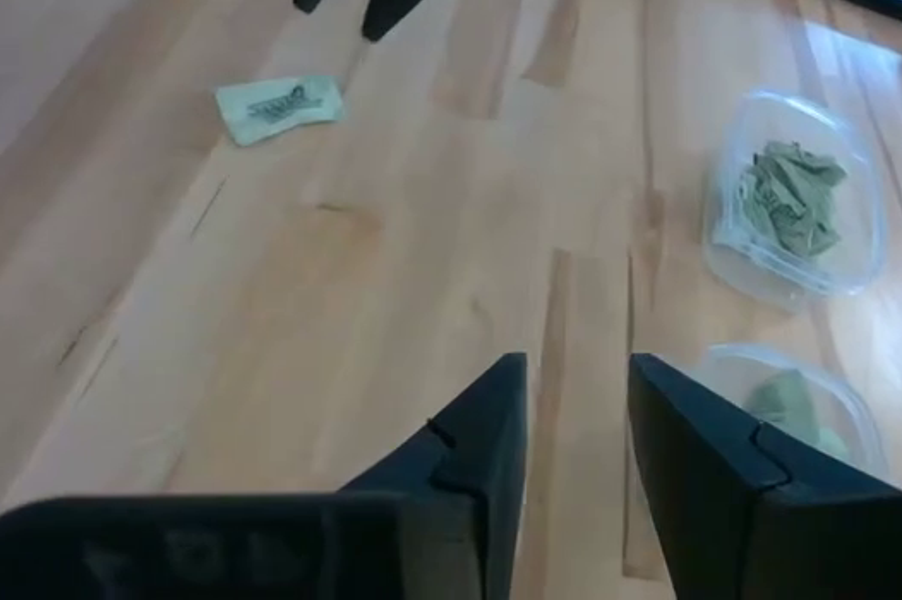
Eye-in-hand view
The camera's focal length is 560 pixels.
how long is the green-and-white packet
6 cm
